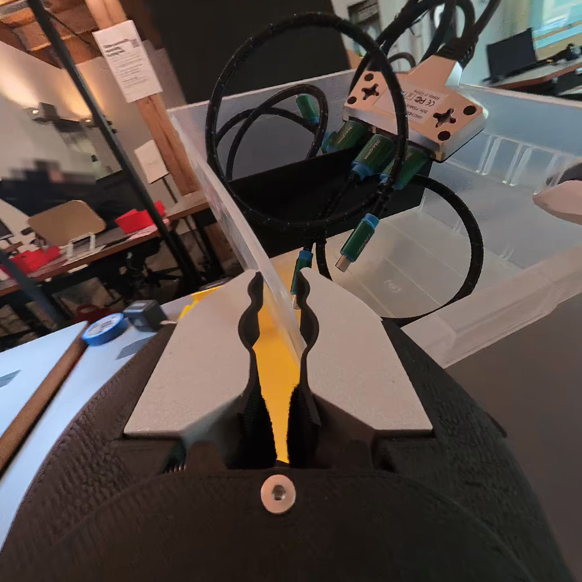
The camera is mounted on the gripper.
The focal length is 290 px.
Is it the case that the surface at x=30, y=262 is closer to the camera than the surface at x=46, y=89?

yes

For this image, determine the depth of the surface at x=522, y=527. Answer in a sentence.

From where the picture was taken, the surface at x=522, y=527 is about 5.0 cm away.

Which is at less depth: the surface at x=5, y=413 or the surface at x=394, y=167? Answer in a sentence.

From the camera's viewpoint, the closer of the surface at x=5, y=413 and the surface at x=394, y=167 is the surface at x=394, y=167.

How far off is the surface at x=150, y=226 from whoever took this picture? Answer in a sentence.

From the lens, the surface at x=150, y=226 is about 183.5 cm away.

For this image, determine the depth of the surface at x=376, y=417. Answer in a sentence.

The range from the camera to the surface at x=376, y=417 is 6.6 cm.

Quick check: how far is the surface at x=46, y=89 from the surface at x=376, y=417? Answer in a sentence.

The distance of the surface at x=46, y=89 from the surface at x=376, y=417 is about 666.0 cm.

